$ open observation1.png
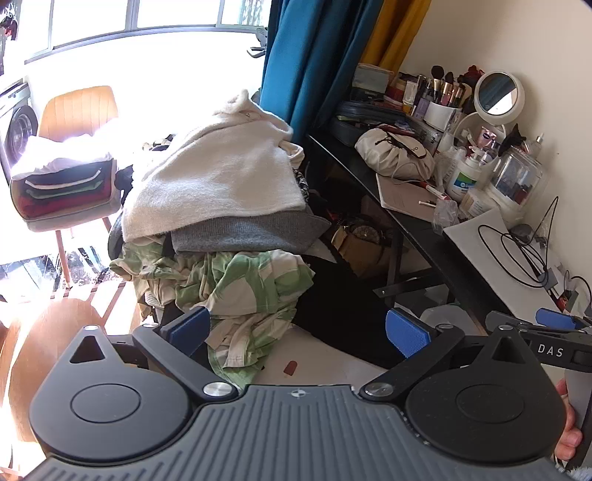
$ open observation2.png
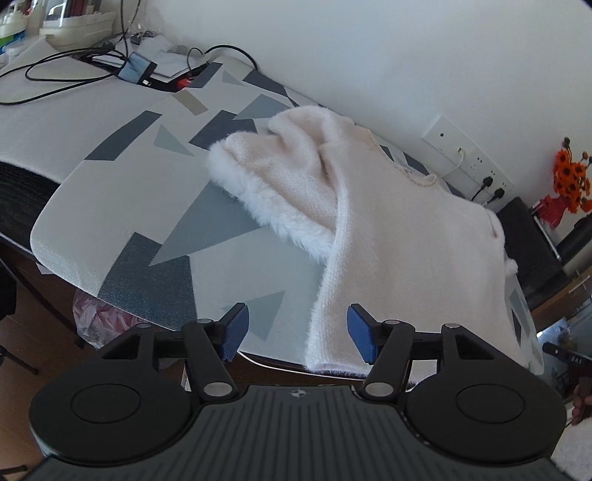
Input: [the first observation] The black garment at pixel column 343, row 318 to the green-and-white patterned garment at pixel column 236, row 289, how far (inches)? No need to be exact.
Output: 10 inches.
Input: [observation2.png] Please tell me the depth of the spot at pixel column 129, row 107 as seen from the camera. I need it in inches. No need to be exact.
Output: 12 inches.
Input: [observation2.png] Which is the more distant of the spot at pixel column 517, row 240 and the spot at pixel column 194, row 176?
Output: The spot at pixel column 517, row 240.
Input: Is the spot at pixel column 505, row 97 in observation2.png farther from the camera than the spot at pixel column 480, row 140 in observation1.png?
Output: No.
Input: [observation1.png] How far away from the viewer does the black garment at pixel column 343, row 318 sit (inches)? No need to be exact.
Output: 25 inches.
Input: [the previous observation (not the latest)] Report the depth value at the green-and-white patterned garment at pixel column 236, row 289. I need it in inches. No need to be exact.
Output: 20 inches.
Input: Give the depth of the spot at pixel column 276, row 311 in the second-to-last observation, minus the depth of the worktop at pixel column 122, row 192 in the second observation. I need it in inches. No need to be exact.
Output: 13 inches.
